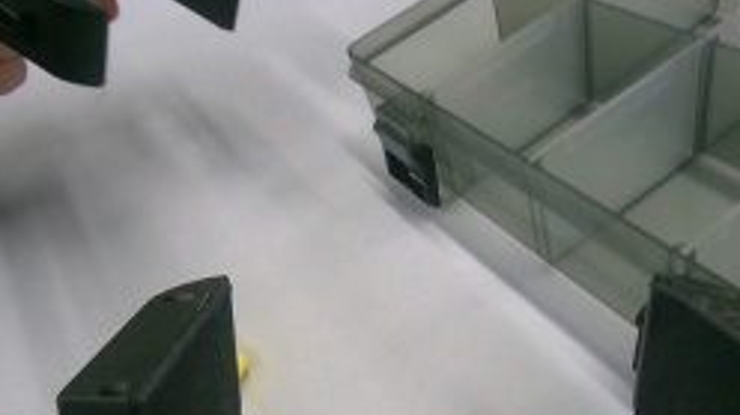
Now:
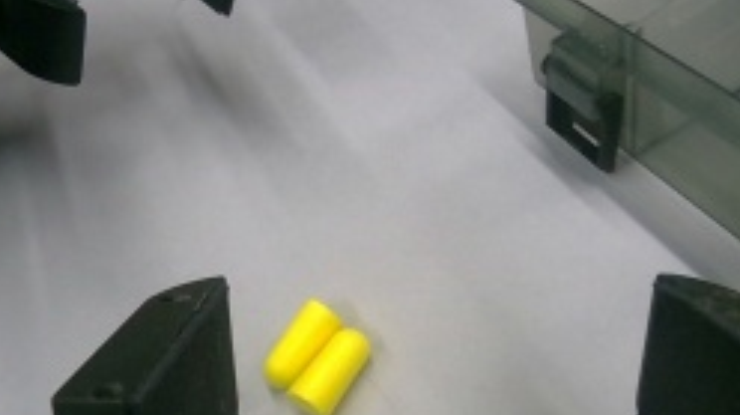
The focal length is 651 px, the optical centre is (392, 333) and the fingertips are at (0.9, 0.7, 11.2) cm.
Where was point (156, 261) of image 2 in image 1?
[81, 306]
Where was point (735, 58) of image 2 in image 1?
[528, 111]
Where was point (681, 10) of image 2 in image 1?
[466, 79]
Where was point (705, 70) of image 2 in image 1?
[481, 122]
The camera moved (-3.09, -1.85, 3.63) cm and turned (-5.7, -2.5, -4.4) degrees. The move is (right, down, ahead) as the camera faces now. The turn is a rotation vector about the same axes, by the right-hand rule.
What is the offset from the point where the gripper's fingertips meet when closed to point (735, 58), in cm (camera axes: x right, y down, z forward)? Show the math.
Match in image 1: (528, 111)
Lens distortion: small
With the camera's turn undone = (528, 111) rotated by (5.7, 2.5, 4.4) degrees = (584, 46)
Disparity in x = 584 - 735 = -151 px
Pixels from centre = 584 - 392 = 192 px
Depth = (focal length · move right - pixels from centre · move ahead) / disparity = (651 · (-3.09) - 192 · 3.63) / (-151) = (-2011.59 - 696.96) / (-151) = -2708.55 / (-151) = 17.9 cm
Right of the camera ≈ 9.5 cm
Down from the camera ≈ -7.7 cm
Offset = (right, down, depth) - fingertips = (9.5, -7.7, 17.9) - (0.9, 0.7, 11.2) = (8.6, -8.4, 6.7) cm
Between the fingers? no
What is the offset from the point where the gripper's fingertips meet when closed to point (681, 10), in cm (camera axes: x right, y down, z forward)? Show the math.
Match in image 1: (466, 79)
Lens distortion: small
With the camera's turn undone = (466, 79) rotated by (5.7, 2.5, 4.4) degrees = (522, 7)
Disparity in x = 522 - 681 = -159 px
Pixels from centre = 522 - 392 = 130 px
Depth = (focal length · move right - pixels from centre · move ahead) / disparity = (651 · (-3.09) - 130 · 3.63) / (-159) = (-2011.59 - 471.9) / (-159) = -2483.49 / (-159) = 15.6 cm
Right of the camera = (x - centre x) · depth / focal length = (681 - 392) · 15.6 / 651 = 6.9 cm
Down from the camera = (y - centre y) · depth / focal length = (10 - 333) · 15.6 / 651 = -7.7 cm
Offset = (right, down, depth) - fingertips = (6.9, -7.7, 15.6) - (0.9, 0.7, 11.2) = (6.0, -8.4, 4.4) cm
Between the fingers? no
